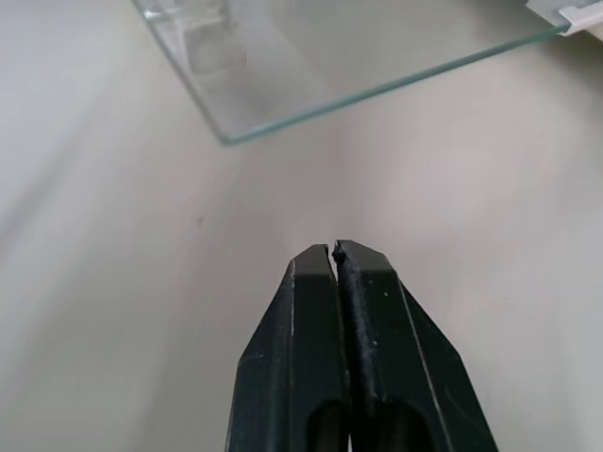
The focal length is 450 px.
Along the viewing direction, how far away is the point at 582,390 in centimeters? Roughly is fine. Write numbers in words.

eleven centimetres

Check: the point at 539,387 nearer than 25 centimetres to camera? Reply YES or NO.

YES

From this vantage point, how far off is the point at 52,236 in centimeters? Roughly is fine. Write numbers in words.

fourteen centimetres

Camera-to-point at 565,428 range in centimeters? Roughly is fine. Write numbers in words.

ten centimetres

Depth of the point at 399,327 from the viewer in centimeters? Roughly is fine. Write numbers in words.

seven centimetres

What's the z-distance of the point at 362,363 from the camera in centimeters? Roughly is fine. Write numbers in words.

six centimetres

